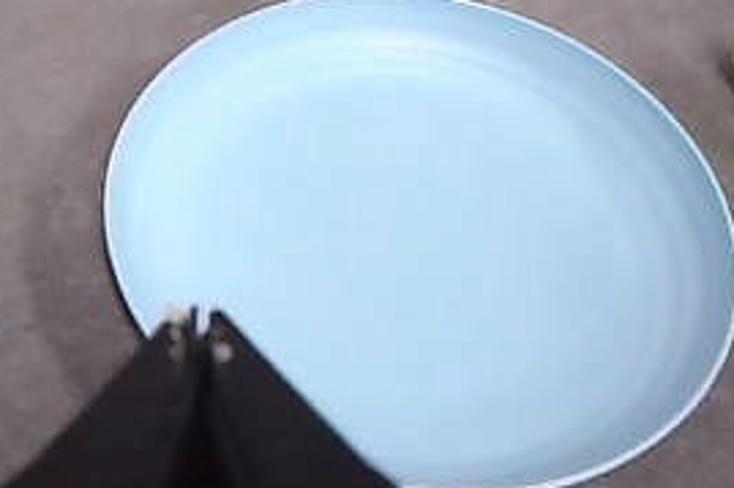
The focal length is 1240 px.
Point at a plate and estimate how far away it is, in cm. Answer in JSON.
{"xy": [454, 222], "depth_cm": 42.4}
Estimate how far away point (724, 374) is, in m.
0.394
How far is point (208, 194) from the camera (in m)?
0.429
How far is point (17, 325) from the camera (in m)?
0.396
